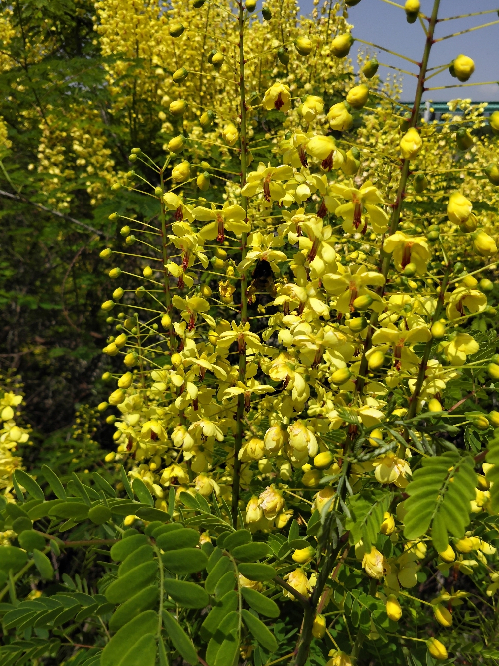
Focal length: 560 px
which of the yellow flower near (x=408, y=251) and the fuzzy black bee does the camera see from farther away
The fuzzy black bee.
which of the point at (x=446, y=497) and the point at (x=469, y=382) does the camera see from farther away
The point at (x=469, y=382).
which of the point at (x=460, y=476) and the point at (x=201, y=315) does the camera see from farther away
The point at (x=201, y=315).
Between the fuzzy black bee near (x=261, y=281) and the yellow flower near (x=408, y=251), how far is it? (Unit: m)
0.113 metres.
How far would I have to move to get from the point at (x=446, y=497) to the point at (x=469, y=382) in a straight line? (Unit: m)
0.137 metres.
